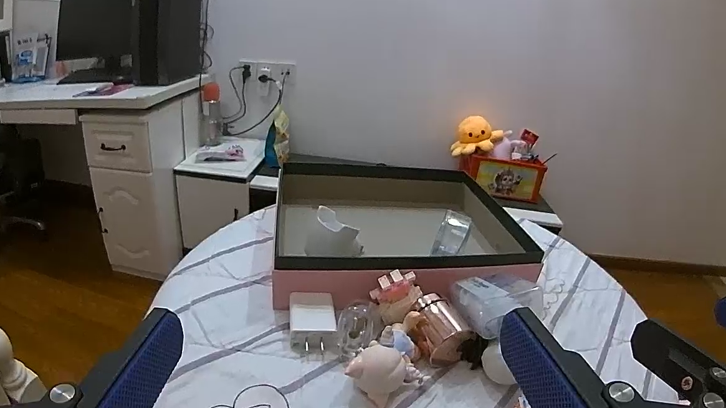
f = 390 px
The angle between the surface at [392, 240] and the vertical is 89 deg.
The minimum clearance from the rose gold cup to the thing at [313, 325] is 6.7 cm.
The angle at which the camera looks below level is 25 deg.
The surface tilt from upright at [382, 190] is 11 deg.
